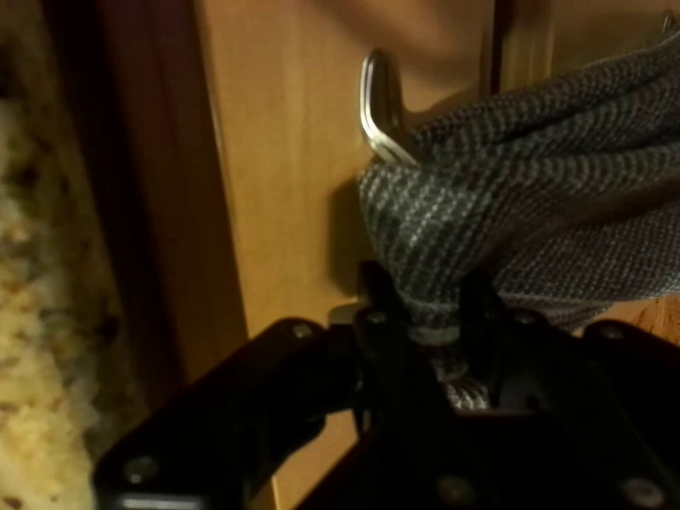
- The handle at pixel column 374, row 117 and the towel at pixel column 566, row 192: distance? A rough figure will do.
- ~62 millimeters
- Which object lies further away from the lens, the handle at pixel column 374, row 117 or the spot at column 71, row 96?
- the handle at pixel column 374, row 117
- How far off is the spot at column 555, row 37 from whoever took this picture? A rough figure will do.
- ~238 millimeters
